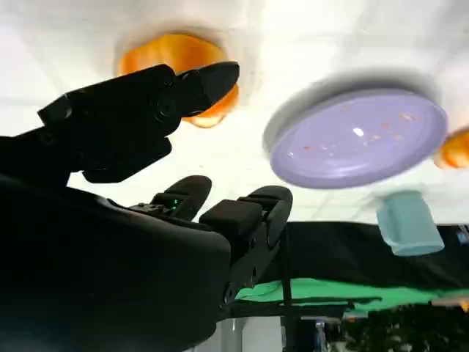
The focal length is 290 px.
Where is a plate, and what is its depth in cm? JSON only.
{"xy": [362, 137], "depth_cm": 35.2}
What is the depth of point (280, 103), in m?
0.30
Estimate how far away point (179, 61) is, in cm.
21.9
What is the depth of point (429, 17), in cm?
22.4
